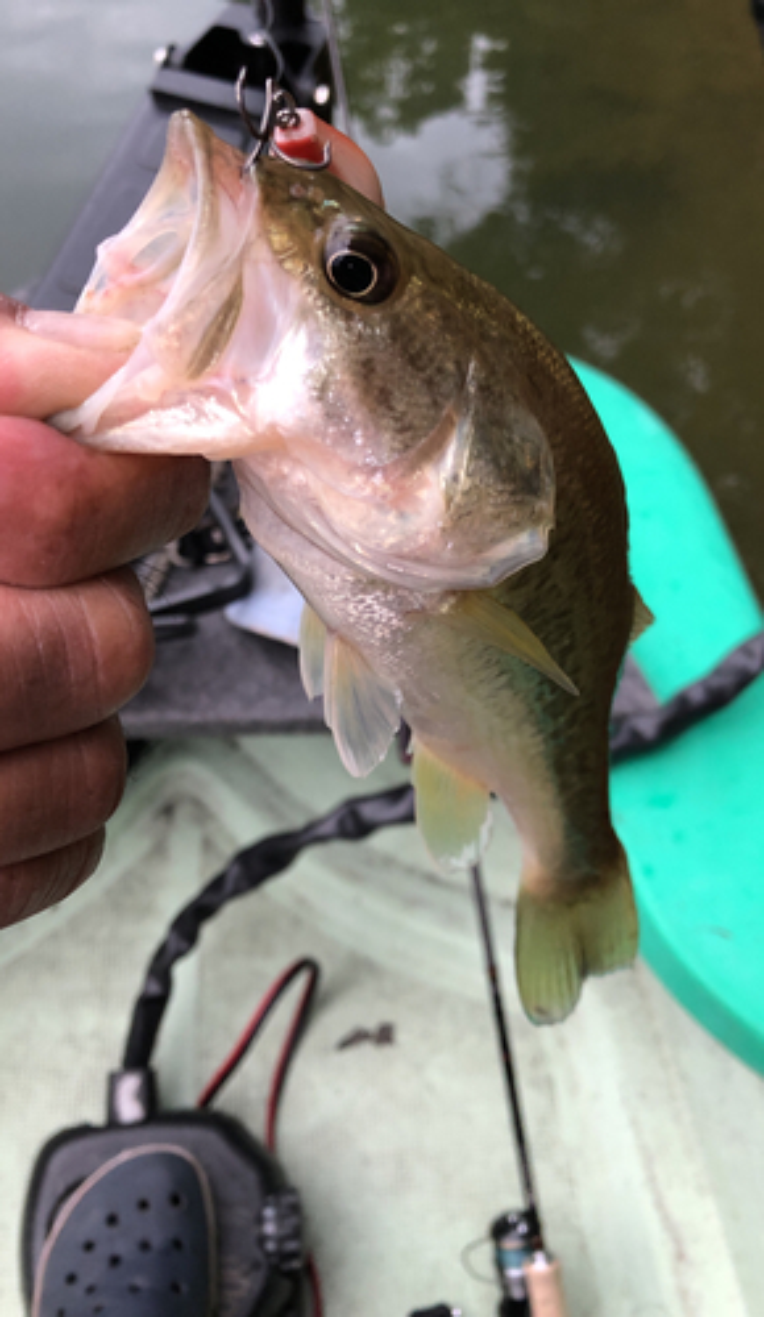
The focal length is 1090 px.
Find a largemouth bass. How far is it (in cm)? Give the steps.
Position in the image: (399, 509)
Edge pixels: (185, 114), (636, 944)
Span in the image = sqrt((636 - 185)**2 + (944 - 114)**2) = 945 px
True span ~ 20.0 cm
Depth = focal length * true span / span in the image = 1090 * 20.0 / 945 = 23.1 cm
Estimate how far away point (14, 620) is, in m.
0.212
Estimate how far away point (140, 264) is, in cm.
20.7
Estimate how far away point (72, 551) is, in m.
0.213
